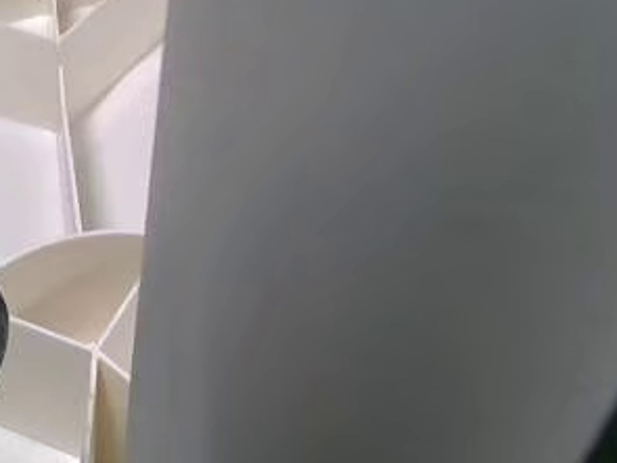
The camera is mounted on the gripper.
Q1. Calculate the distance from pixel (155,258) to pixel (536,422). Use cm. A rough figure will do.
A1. They're about 3 cm apart.

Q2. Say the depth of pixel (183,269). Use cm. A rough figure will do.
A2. Roughly 6 cm.

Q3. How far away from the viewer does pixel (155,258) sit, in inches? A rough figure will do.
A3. Roughly 3 in.

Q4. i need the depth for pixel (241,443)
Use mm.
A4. It's roughly 66 mm from the lens.

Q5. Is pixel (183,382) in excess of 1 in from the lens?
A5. Yes

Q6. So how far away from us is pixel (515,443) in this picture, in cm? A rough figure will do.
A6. It's roughly 7 cm from the lens.

